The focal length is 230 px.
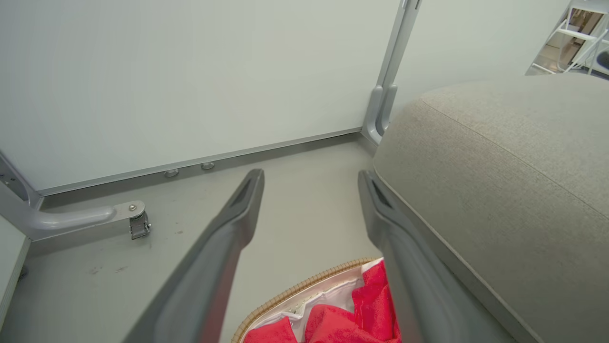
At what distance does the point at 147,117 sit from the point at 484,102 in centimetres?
72.4

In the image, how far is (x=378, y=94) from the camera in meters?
0.78

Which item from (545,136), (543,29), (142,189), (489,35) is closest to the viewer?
(545,136)

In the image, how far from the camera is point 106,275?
46.6 cm

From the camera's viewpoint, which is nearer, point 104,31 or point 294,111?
point 104,31

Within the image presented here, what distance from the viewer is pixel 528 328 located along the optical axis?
14.12 inches

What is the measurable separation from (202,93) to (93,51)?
0.681 ft

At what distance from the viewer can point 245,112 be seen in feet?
2.04

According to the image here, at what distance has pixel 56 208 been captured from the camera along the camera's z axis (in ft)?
1.84

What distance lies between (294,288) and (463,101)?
1.564ft

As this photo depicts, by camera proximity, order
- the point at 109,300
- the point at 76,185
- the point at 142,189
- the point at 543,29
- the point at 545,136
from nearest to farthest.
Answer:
the point at 545,136 → the point at 109,300 → the point at 76,185 → the point at 142,189 → the point at 543,29

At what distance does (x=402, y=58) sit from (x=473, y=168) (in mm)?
496

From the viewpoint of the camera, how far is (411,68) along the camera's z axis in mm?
796

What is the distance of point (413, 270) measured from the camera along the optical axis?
0.06 meters

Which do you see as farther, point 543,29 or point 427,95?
point 543,29

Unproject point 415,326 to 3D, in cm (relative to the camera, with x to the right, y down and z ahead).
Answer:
(2.7, 4.0, 5.6)

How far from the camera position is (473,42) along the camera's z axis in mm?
844

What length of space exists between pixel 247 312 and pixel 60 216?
42.6cm

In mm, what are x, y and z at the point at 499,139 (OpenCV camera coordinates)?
(335, -42, 387)

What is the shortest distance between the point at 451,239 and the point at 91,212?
29.48 inches

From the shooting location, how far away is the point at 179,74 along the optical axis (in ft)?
1.62

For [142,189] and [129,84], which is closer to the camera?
[129,84]

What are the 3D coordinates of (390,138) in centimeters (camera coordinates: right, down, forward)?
(20.8, -6.2, 55.7)
